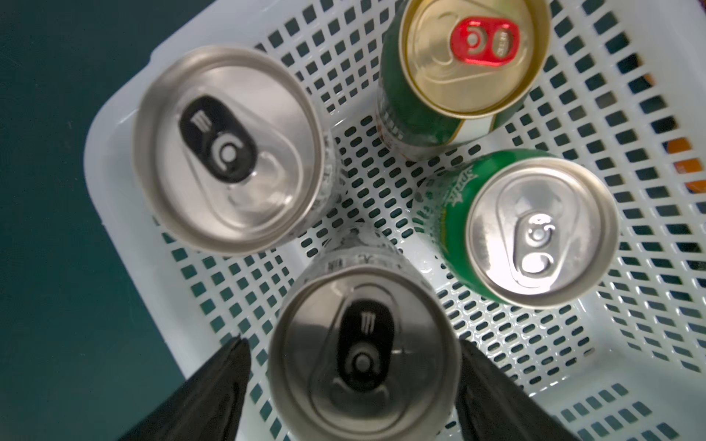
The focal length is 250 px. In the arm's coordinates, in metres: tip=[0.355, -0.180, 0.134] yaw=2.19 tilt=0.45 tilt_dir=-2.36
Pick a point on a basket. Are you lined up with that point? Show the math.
Basket: at (606, 357)
Going straight down, the gripper lands at: (350, 352)
Gap right in the picture: about 0.196 m
Gap up in the picture: about -0.062 m
Picture right, in the arm's axes = (cos(yaw), sin(yaw)) = (cos(2.19), sin(2.19)) = (-0.580, 0.814)
Picture up, in the arm's axes = (-sin(yaw), cos(yaw)) = (-0.814, -0.580)
Move = gap right * picture right + gap up * picture up = 0.196 * (-0.580, 0.814) + (-0.062) * (-0.814, -0.580) = (-0.063, 0.196) m
Target = tip + move = (0.355, -0.180) + (-0.063, 0.196) = (0.292, 0.016) m
Length of the move = sqrt((-0.063)^2 + 0.196^2) = 0.206 m
Lined up (within 0.02 m)? 0.206 >= 0.02, so no
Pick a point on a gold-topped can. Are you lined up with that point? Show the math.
Gold-topped can: at (464, 51)
Going straight down, the gripper lands at: (350, 352)
Gap right in the picture: about 0.043 m
Gap up in the picture: about 0.105 m
Picture right, in the arm's axes = (cos(yaw), sin(yaw)) = (cos(2.19), sin(2.19)) = (-0.580, 0.814)
Picture up, in the arm's axes = (-sin(yaw), cos(yaw)) = (-0.814, -0.580)
Move = gap right * picture right + gap up * picture up = 0.043 * (-0.580, 0.814) + 0.105 * (-0.814, -0.580) = (-0.110, -0.026) m
Target = tip + move = (0.355, -0.180) + (-0.110, -0.026) = (0.245, -0.206) m
Length of the move = sqrt((-0.110)^2 + (-0.026)^2) = 0.113 m
Lined up (within 0.02 m)? 0.113 >= 0.02, so no
